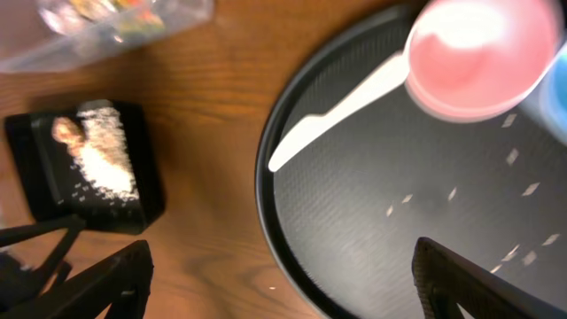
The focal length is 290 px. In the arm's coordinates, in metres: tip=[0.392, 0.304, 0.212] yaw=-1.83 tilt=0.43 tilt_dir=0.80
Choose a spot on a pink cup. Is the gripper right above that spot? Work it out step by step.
Pink cup: at (481, 58)
Spot straight below the gripper: (362, 149)
Offset right in the image ≈ 0.091 m
Offset up in the image ≈ 0.083 m
Image right, in the arm's axes = (cos(yaw), sin(yaw)) = (cos(-1.83), sin(-1.83)) = (-0.256, -0.967)
Image up, in the arm's axes = (-sin(yaw), cos(yaw)) = (0.967, -0.256)
Move = offset right × image right + offset up × image up = 0.091 × (-0.256, -0.967) + 0.083 × (0.967, -0.256) = (0.057, -0.109) m
New position = tip + move = (0.392, 0.304) + (0.057, -0.109) = (0.449, 0.195) m
Distance to move = √(0.057² + (-0.109)²) = 0.123 m
Lined up (within 0.02 m)? 0.123 ≥ 0.02, so no
